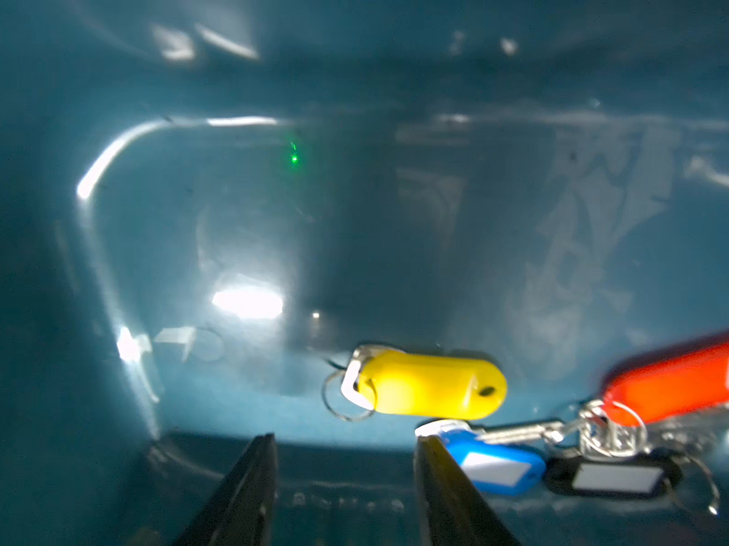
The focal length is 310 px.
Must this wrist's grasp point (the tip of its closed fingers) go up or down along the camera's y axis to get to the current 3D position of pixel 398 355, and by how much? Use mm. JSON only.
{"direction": "up", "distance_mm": 24}

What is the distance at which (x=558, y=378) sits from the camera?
0.111m

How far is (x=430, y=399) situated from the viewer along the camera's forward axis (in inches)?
4.32

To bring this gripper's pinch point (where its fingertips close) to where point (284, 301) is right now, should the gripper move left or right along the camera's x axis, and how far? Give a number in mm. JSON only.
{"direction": "left", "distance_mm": 23}

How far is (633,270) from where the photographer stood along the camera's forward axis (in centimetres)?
9.3

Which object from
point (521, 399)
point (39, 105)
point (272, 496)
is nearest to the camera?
point (39, 105)

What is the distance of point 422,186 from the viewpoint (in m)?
0.083

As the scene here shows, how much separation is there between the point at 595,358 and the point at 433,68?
102mm

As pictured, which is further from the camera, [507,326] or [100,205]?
[507,326]

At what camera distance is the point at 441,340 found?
0.346 feet

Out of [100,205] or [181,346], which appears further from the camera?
[181,346]

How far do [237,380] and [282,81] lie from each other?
0.310 ft

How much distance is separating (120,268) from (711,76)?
0.157 metres

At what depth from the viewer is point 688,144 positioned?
0.254 feet

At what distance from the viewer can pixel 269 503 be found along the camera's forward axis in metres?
0.087

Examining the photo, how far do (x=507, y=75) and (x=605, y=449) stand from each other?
0.424 ft

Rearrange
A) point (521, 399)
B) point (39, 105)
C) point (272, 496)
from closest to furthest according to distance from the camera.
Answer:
1. point (39, 105)
2. point (272, 496)
3. point (521, 399)

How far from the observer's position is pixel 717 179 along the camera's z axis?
0.081 m

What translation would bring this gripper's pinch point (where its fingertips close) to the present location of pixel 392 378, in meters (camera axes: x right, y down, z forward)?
(0.012, -0.016, 0.013)

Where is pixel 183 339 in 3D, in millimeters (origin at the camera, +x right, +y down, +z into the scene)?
(-64, 22, 105)

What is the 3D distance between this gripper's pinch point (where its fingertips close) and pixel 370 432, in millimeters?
30

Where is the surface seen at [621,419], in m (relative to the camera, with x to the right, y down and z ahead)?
(0.093, 0.050, 0.114)

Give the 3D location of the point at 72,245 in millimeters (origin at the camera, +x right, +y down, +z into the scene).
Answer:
(-82, -7, 83)

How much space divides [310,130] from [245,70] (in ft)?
0.059

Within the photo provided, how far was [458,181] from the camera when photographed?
0.083 meters

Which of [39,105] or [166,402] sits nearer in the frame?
[39,105]
